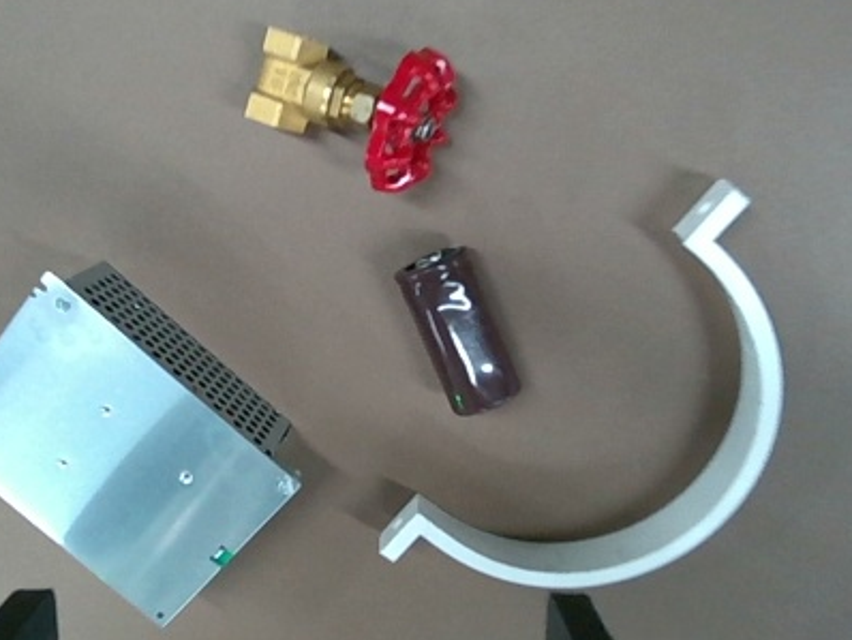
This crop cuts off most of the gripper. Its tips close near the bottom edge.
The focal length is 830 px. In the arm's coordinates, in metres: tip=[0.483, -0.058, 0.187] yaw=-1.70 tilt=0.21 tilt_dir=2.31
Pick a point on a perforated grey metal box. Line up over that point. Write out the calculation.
Perforated grey metal box: at (125, 442)
Spot straight below the gripper: (391, 359)
Gap right in the image ~ -0.105 m
Gap up in the image ~ -0.026 m
Image right, in the arm's axes = (cos(yaw), sin(yaw)) = (cos(-1.70), sin(-1.70)) = (-0.129, -0.992)
Image up, in the arm's axes = (-sin(yaw), cos(yaw)) = (0.992, -0.129)
Move = gap right * image right + gap up * image up = -0.105 * (-0.129, -0.992) + (-0.026) * (0.992, -0.129) = (-0.012, 0.108) m
Target = tip + move = (0.483, -0.058) + (-0.012, 0.108) = (0.471, 0.050) m
Distance to move = sqrt((-0.012)**2 + 0.108**2) = 0.109 m
Lined up before moving (within 0.02 m)? 0.109 >= 0.02, so no
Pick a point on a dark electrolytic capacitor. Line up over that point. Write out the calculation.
Dark electrolytic capacitor: at (444, 294)
Spot straight below the gripper: (391, 359)
Gap right in the image ~ 0.023 m
Gap up in the image ~ 0.034 m
Image right, in the arm's axes = (cos(yaw), sin(yaw)) = (cos(-1.70), sin(-1.70)) = (-0.129, -0.992)
Image up, in the arm's axes = (-sin(yaw), cos(yaw)) = (0.992, -0.129)
Move = gap right * image right + gap up * image up = 0.023 * (-0.129, -0.992) + 0.034 * (0.992, -0.129) = (0.031, -0.027) m
Target = tip + move = (0.483, -0.058) + (0.031, -0.027) = (0.514, -0.085) m
Distance to move = sqrt(0.031**2 + (-0.027)**2) = 0.041 m
Lined up before moving (within 0.02 m)? 0.041 >= 0.02, so no
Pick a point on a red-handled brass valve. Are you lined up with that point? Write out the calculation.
Red-handled brass valve: at (307, 84)
Spot straight below the gripper: (391, 359)
Gap right in the image ~ -0.027 m
Gap up in the image ~ 0.112 m
Image right, in the arm's axes = (cos(yaw), sin(yaw)) = (cos(-1.70), sin(-1.70)) = (-0.129, -0.992)
Image up, in the arm's axes = (-sin(yaw), cos(yaw)) = (0.992, -0.129)
Move = gap right * image right + gap up * image up = -0.027 * (-0.129, -0.992) + 0.112 * (0.992, -0.129) = (0.115, 0.012) m
Target = tip + move = (0.483, -0.058) + (0.115, 0.012) = (0.598, -0.046) m
Distance to move = sqrt(0.115**2 + 0.012**2) = 0.116 m
Lined up (within 0.02 m)? 0.116 >= 0.02, so no
